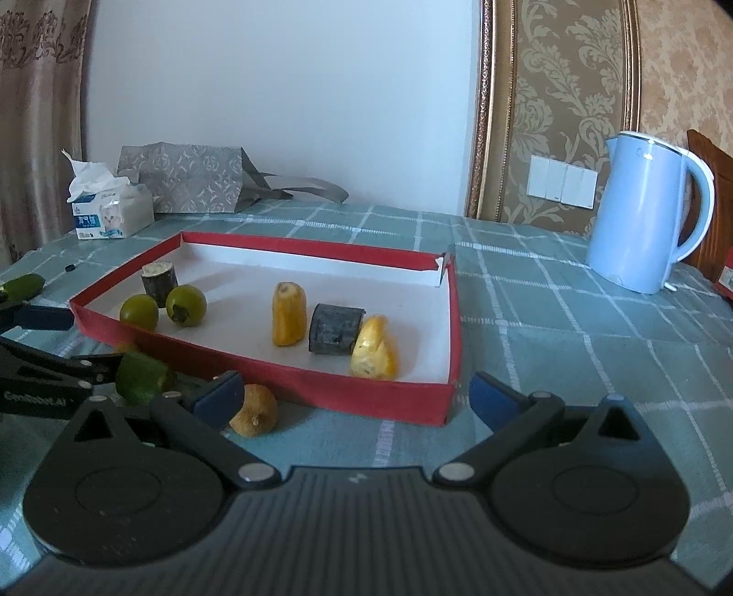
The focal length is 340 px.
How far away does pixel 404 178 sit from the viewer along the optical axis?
2.575 feet

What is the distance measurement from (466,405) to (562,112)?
693 millimetres

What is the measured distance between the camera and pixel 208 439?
65 mm

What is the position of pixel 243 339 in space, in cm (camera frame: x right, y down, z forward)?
(-8.9, 3.9, 25.8)

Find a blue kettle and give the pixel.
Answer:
(650,212)

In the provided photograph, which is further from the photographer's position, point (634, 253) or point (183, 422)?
point (634, 253)

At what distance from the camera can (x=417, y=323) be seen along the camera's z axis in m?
0.288

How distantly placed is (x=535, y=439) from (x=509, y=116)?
0.714 metres

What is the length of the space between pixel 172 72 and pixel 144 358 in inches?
37.81

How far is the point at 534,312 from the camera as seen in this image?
1.050ft

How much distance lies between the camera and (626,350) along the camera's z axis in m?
0.258

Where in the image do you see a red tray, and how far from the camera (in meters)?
[361, 394], 0.184 meters

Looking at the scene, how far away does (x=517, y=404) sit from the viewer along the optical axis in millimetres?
90

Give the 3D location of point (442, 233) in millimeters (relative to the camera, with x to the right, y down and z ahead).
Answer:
(138, -92, 529)

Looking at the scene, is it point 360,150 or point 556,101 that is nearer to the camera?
point 556,101

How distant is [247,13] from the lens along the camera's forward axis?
64.5 centimetres

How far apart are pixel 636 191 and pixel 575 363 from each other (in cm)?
32.7

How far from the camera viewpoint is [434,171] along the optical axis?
2.508 feet

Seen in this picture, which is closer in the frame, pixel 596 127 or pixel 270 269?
pixel 270 269
